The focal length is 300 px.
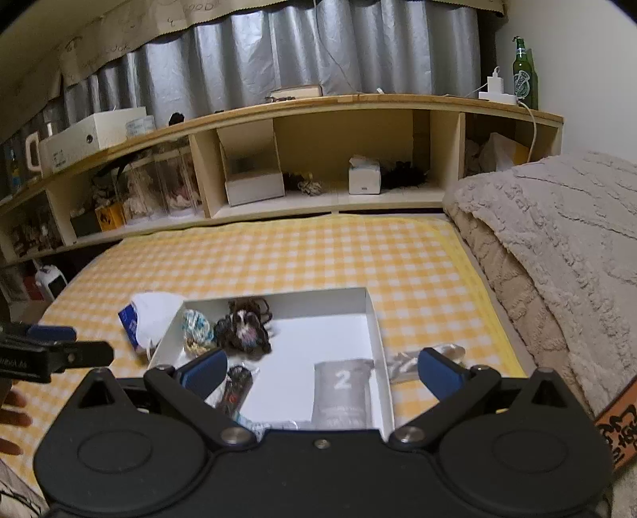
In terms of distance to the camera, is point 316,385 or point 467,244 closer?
point 316,385

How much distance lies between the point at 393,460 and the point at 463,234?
65.2cm

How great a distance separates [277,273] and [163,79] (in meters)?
0.92

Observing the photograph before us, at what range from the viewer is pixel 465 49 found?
725 mm

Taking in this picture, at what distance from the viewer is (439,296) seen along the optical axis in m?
0.49

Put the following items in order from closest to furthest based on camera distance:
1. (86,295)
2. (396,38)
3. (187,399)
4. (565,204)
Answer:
(187,399)
(565,204)
(86,295)
(396,38)

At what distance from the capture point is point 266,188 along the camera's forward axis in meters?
0.84

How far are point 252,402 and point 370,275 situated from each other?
319 mm

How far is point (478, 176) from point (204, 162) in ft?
2.31

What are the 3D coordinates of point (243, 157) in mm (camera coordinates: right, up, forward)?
(-264, 383, 874)

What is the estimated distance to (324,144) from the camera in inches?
35.39

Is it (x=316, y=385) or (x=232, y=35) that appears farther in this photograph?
(x=232, y=35)

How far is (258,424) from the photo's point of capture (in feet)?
1.03

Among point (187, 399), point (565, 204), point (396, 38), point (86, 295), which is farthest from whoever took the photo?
point (396, 38)

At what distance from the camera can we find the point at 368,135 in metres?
0.88

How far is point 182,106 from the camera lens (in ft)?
2.88

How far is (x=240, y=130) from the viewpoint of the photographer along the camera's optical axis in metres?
0.74

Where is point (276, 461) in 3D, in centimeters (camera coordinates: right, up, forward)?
(-0.9, -3.5, 4.8)

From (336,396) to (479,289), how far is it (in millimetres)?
337

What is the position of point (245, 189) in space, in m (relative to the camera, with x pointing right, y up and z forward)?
(-0.235, 0.258, 0.832)

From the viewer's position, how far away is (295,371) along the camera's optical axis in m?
0.40

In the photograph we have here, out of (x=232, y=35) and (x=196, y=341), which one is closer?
(x=196, y=341)

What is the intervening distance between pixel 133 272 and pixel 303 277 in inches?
17.50
